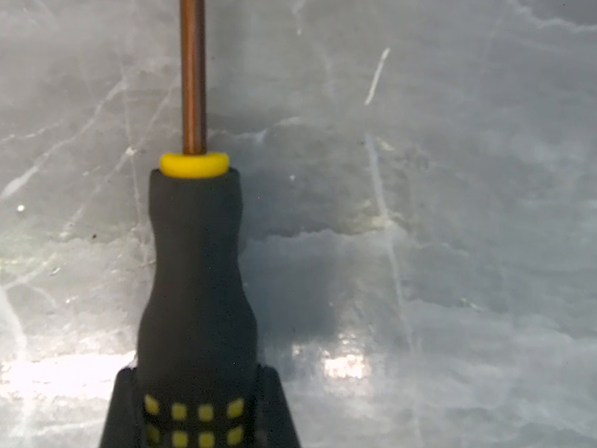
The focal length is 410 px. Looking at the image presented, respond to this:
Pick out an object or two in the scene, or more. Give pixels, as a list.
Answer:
- screwdriver (193, 260)

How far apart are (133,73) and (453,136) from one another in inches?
2.84

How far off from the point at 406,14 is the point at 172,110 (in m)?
0.054

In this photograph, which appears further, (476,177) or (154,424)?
(476,177)

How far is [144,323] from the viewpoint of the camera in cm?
8.0

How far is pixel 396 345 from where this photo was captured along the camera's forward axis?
0.111 meters

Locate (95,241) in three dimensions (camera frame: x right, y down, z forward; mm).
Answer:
(-49, 4, 92)

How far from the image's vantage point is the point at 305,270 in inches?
4.01

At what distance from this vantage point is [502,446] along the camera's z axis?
0.404 ft

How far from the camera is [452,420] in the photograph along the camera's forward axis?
11.9 centimetres

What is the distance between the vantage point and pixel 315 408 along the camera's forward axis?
114mm

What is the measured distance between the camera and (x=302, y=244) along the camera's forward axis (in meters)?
0.100

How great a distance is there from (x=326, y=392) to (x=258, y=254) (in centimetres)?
3.9

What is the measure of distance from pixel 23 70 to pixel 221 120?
1.81 inches

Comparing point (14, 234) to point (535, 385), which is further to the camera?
point (535, 385)

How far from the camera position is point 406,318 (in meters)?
0.109

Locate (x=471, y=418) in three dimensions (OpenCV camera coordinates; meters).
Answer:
(0.041, 0.044, 0.120)

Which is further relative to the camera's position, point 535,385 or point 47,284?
point 535,385
